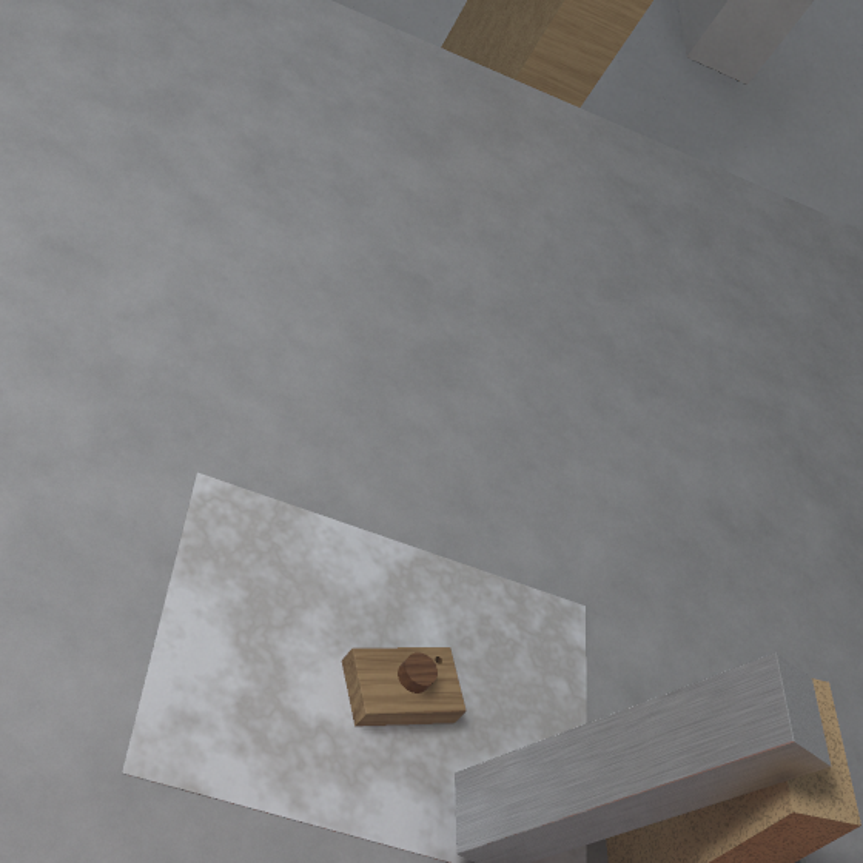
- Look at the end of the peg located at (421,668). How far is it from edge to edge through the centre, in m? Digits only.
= 0.024
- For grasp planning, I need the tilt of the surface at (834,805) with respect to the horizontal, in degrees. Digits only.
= 0
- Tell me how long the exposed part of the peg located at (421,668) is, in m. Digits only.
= 0.012
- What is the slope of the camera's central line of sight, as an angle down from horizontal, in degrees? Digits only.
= 44
